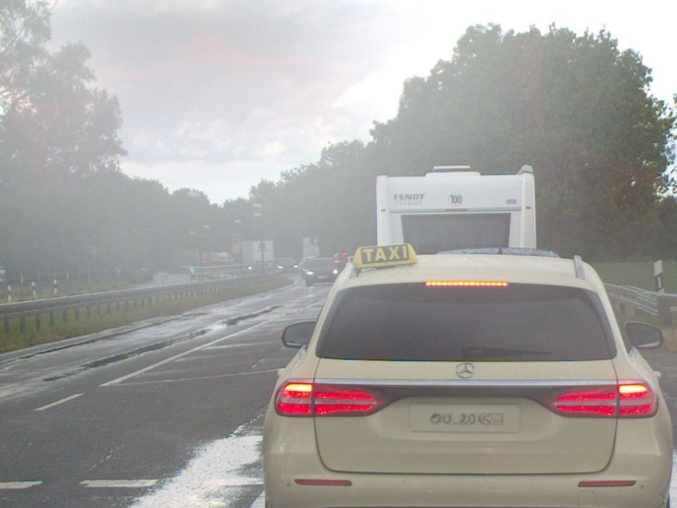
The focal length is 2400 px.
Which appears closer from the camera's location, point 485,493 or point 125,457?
point 485,493

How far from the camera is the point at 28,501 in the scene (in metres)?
14.7

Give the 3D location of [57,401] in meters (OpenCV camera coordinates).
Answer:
(-2.97, 1.55, 25.58)

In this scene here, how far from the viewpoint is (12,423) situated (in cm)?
2199

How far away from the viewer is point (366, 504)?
32.5 feet

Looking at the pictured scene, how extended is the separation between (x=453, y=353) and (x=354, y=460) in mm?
602

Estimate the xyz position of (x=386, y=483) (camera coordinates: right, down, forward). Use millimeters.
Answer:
(196, 939, 9868)

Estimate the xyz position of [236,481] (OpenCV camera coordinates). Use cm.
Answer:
(-42, 92, 980)

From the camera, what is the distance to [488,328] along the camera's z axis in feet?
32.6

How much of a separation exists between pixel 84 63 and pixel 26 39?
2933 mm

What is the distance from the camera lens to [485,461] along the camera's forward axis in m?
9.87

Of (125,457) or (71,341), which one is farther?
(71,341)

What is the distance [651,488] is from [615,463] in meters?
0.18

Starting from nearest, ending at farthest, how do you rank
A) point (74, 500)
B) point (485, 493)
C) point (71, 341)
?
1. point (485, 493)
2. point (74, 500)
3. point (71, 341)

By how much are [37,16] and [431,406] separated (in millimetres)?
55083

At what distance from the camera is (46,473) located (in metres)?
16.4

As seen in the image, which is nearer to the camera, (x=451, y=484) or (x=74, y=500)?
(x=451, y=484)

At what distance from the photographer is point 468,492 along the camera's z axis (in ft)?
32.1

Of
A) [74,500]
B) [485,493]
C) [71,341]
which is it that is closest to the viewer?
[485,493]

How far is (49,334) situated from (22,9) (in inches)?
542

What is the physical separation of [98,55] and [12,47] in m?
3.92

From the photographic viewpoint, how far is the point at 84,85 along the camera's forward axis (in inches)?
2495

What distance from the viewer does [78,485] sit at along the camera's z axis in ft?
49.6
